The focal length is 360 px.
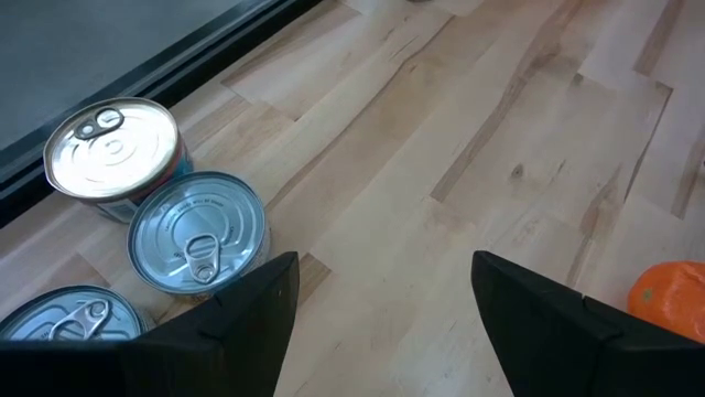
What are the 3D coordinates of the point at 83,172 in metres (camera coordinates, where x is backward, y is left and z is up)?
(-0.233, 0.180, 0.019)

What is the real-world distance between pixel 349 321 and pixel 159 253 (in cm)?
12.7

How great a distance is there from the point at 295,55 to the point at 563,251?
0.974ft

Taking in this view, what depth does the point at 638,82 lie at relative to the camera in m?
0.361

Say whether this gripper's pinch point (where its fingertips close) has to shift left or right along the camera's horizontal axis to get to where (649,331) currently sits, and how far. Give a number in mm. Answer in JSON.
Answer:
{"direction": "right", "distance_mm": 40}

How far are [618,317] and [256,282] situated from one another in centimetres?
7.3

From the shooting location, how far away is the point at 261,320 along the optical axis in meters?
0.075

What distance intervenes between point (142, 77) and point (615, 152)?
16.69 inches

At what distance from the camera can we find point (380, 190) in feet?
0.935

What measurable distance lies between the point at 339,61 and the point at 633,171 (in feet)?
0.937

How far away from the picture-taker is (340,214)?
0.273 metres

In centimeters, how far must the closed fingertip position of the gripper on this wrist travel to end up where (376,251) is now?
15.1

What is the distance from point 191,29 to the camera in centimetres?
36.0

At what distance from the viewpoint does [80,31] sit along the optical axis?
0.353 m

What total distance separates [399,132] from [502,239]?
0.406 ft

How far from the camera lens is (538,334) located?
0.074 meters

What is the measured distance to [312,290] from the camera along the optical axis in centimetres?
24.4

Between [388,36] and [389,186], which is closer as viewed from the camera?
[389,186]

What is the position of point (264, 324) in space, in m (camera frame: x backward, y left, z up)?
(-0.076, 0.019, -0.026)

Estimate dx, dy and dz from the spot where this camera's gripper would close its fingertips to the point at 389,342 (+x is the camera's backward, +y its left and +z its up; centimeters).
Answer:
(-12.1, -1.2, -7.2)

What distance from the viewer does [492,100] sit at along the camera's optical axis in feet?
1.112

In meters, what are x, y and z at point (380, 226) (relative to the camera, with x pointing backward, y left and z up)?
(-0.269, -0.019, -0.018)

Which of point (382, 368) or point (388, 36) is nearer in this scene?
point (382, 368)

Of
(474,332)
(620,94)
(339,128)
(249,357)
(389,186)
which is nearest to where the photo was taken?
(249,357)

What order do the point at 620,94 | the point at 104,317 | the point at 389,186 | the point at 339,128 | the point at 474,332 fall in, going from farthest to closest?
the point at 620,94 > the point at 339,128 > the point at 389,186 > the point at 474,332 > the point at 104,317

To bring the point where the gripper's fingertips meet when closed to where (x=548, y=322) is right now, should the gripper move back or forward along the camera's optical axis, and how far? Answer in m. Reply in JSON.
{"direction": "back", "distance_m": 0.039}

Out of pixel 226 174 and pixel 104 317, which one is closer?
pixel 104 317
